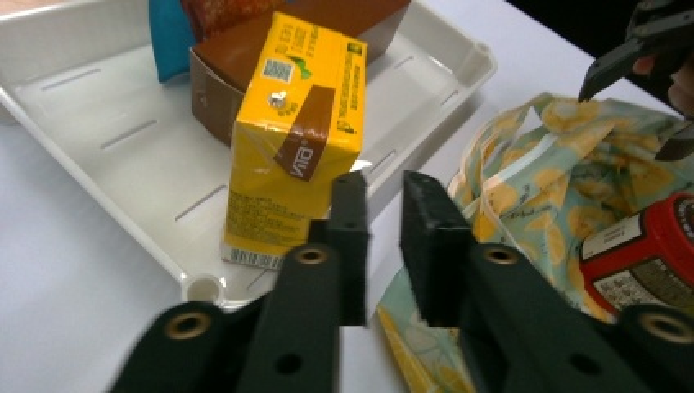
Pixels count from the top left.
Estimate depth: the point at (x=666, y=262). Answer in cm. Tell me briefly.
The distance from the camera to the point at (x=666, y=262) is 21.1 cm.

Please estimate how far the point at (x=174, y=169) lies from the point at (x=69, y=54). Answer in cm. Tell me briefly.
The distance of the point at (x=174, y=169) from the point at (x=69, y=54) is about 10.1 cm.

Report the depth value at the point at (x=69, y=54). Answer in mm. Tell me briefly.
The camera sees the point at (x=69, y=54) at a depth of 219 mm.

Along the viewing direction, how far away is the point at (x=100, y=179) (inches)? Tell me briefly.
Relative to the camera, the point at (x=100, y=179) sits at a depth of 7.6 in.

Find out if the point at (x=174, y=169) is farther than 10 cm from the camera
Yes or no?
yes

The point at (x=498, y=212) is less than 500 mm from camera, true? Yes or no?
yes

